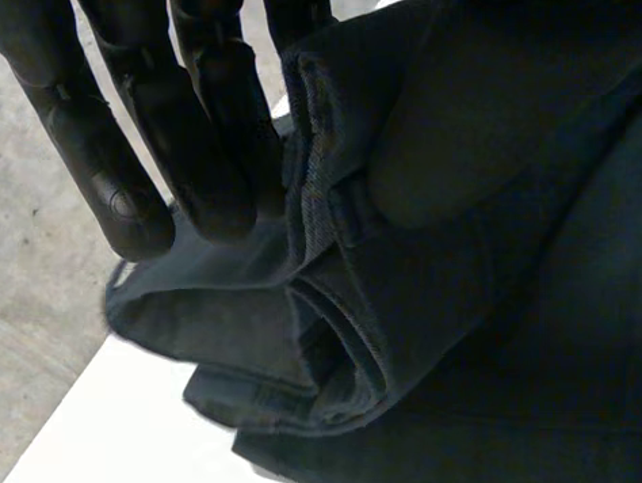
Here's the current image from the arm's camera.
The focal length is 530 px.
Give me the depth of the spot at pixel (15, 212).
Roughly 62.1 cm from the viewpoint.
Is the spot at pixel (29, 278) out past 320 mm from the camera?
Yes
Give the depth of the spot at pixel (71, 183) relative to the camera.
About 66.5 cm from the camera.
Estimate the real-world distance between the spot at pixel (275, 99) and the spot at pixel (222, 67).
My estimate is 77.0 cm.
